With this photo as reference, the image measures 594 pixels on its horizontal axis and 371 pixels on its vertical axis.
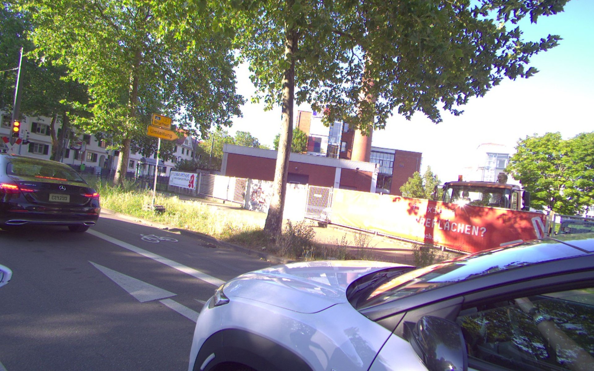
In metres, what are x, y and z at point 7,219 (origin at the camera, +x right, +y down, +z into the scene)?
(-4.81, 0.41, 5.05)

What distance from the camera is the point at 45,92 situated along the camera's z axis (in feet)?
90.5

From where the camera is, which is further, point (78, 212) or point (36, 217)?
point (78, 212)

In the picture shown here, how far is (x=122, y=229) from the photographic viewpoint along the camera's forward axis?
7.97 meters

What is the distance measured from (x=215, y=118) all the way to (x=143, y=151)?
45.4 m

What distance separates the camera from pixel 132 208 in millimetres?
10667

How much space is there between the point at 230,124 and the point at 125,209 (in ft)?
30.0

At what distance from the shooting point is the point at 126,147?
1583cm

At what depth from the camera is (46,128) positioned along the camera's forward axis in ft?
159

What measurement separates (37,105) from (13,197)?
100 ft

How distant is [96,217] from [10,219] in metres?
1.29

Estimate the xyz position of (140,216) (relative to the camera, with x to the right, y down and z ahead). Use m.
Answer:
(-5.20, 0.73, 10.04)

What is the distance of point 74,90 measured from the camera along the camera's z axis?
31820 mm

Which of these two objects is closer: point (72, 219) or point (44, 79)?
point (72, 219)

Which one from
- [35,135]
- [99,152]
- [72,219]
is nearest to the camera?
[72,219]

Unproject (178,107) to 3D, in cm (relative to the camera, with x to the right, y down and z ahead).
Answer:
(-763, -533, 1952)

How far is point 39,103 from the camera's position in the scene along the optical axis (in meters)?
26.8

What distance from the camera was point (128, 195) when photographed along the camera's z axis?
1294 centimetres

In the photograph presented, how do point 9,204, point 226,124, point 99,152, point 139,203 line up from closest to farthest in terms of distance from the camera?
1. point 9,204
2. point 139,203
3. point 226,124
4. point 99,152

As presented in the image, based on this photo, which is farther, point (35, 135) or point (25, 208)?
point (35, 135)

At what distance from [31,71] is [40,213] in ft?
96.1

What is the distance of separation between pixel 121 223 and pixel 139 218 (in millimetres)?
1037

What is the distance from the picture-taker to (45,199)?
5.43 metres
